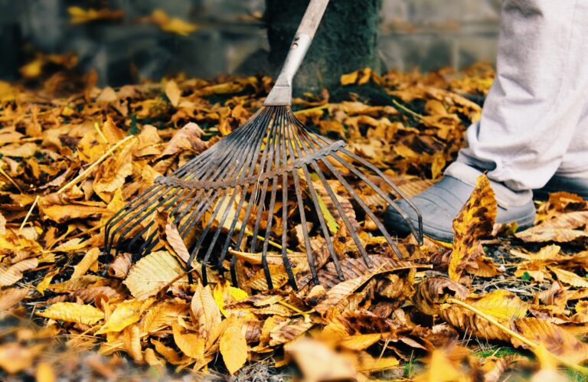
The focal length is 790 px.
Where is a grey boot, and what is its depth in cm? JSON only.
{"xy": [448, 209], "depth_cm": 134.0}
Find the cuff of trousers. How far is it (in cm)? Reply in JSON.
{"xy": [498, 187], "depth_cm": 137.4}
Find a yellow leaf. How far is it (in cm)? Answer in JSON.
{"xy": [472, 226], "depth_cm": 111.1}
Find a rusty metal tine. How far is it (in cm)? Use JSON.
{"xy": [272, 210], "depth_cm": 116.5}
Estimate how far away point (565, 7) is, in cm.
127.8
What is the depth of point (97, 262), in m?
1.199
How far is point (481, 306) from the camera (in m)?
1.060
